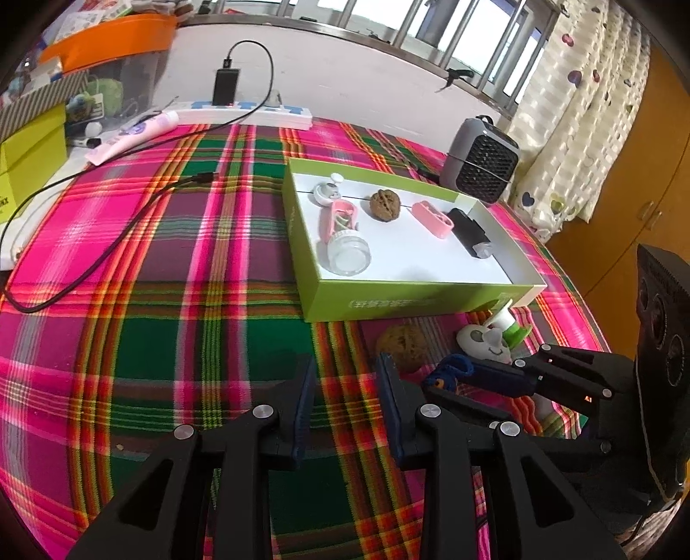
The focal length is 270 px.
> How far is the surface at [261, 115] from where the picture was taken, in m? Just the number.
0.333
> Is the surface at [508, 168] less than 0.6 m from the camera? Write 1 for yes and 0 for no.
1
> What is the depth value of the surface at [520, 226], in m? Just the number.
0.424
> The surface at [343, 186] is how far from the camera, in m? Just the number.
0.242
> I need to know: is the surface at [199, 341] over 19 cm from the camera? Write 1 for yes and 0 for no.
0
